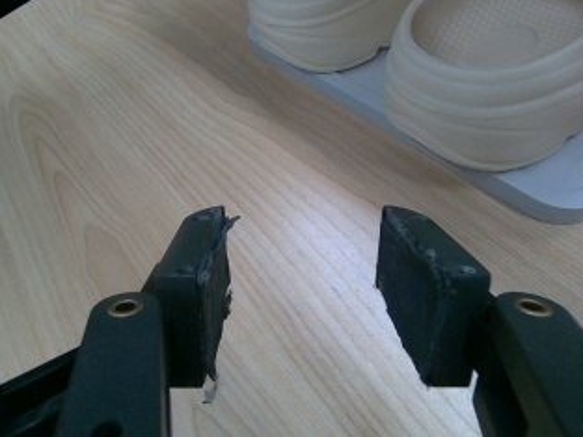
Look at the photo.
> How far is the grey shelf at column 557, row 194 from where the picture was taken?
18 centimeters
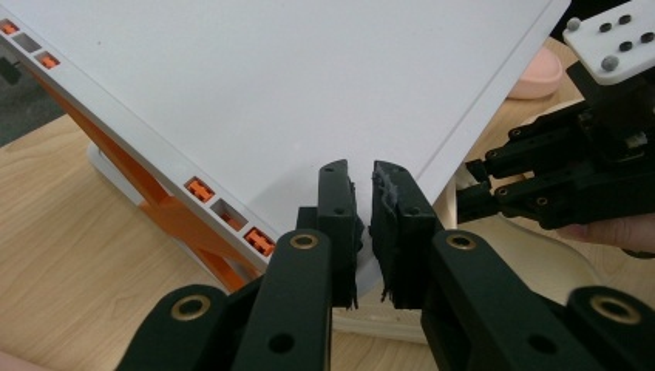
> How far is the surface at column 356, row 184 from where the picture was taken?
10 centimeters
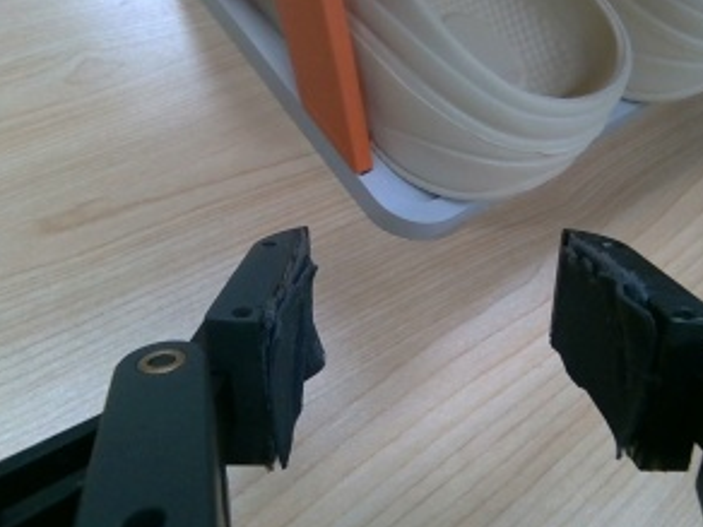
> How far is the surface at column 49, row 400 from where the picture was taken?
15 centimeters
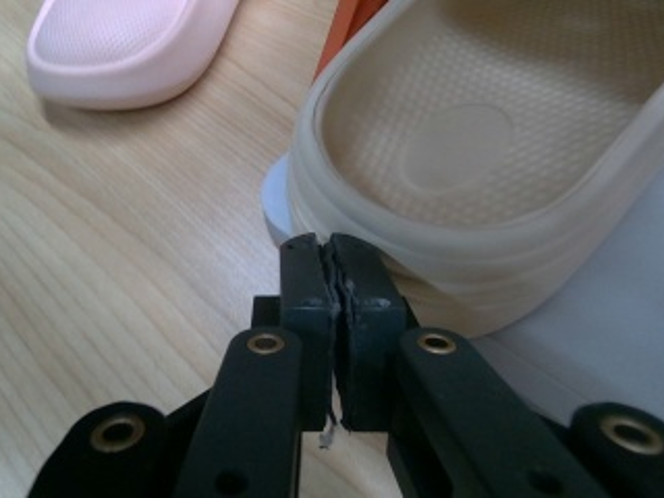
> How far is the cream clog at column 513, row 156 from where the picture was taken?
13 centimeters
